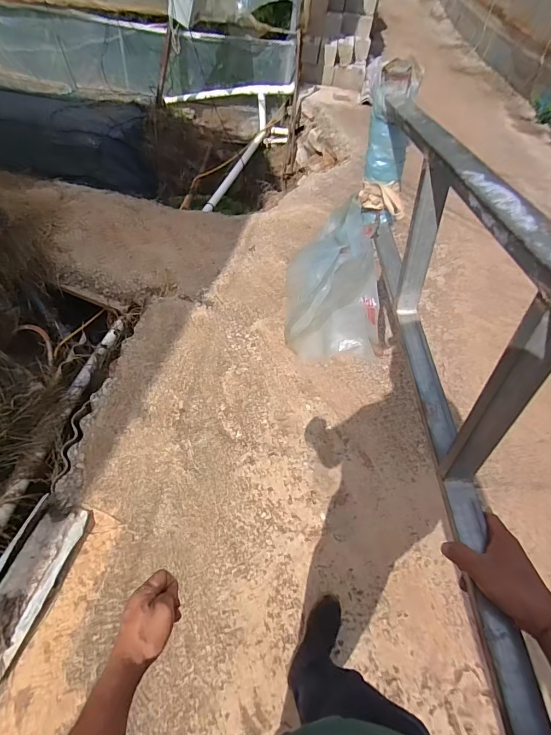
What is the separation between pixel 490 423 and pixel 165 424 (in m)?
1.336

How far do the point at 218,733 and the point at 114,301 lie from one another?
216.8cm

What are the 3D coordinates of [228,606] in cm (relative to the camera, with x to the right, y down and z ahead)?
(-14.9, 74.4, 119.3)

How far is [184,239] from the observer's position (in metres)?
2.634

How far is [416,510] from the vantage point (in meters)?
1.424

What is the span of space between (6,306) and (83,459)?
1311 mm

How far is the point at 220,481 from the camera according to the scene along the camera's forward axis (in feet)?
4.688

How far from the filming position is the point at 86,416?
1554 mm

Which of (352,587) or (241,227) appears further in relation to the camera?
(241,227)

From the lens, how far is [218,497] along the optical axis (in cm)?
139.5

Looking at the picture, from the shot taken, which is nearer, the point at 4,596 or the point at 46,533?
the point at 4,596

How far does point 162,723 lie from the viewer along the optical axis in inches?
40.14

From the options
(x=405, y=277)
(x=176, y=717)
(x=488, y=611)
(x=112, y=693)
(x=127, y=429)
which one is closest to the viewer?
(x=112, y=693)

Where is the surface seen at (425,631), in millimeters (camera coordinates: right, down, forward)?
(471, 831, 1219)

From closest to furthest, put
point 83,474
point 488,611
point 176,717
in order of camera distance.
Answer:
1. point 488,611
2. point 176,717
3. point 83,474

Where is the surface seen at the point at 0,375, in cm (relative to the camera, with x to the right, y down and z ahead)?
(-151.4, 4.4, 205.0)

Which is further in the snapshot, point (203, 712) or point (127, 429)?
point (127, 429)

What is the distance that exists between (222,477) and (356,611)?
24.47 inches

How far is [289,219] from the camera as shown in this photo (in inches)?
106.43

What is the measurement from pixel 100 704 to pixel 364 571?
107.9 centimetres

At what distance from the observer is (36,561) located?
47.20 inches

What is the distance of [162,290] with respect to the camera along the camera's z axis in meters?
2.369

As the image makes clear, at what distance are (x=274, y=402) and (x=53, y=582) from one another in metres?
0.989
